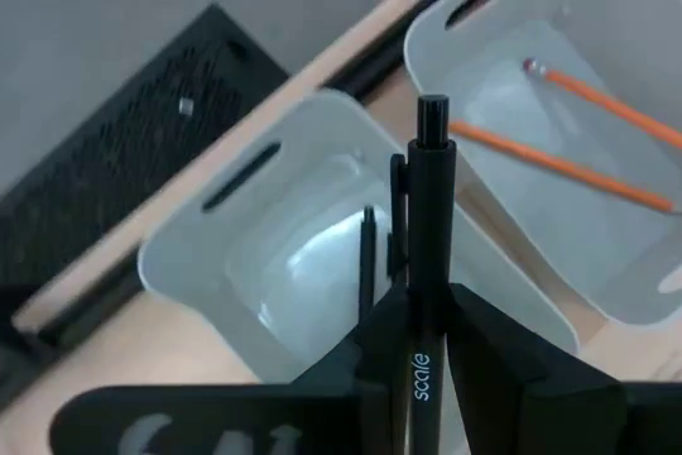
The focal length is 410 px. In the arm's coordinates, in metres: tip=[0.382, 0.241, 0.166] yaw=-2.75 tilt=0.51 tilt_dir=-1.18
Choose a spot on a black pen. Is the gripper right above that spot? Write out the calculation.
Black pen: pixel (424, 215)
Spot straight below the gripper: (425, 304)
Gap right in the picture ≈ -0.002 m
Gap up in the picture ≈ 0.019 m
Picture right, in the arm's axes = (cos(yaw), sin(yaw)) = (cos(-2.75), sin(-2.75)) = (-0.924, -0.382)
Picture up, in the arm's axes = (-sin(yaw), cos(yaw)) = (0.382, -0.924)
Move = gap right × picture right + gap up × picture up = -0.002 × (-0.924, -0.382) + 0.019 × (0.382, -0.924) = (0.009, -0.017) m
Goal = tip + move = (0.382, 0.241) + (0.009, -0.017) = (0.391, 0.224) m
Distance to move = √(0.009² + (-0.017)²) = 0.019 m
Lined up (within 0.02 m)? 0.019 < 0.02, so yes
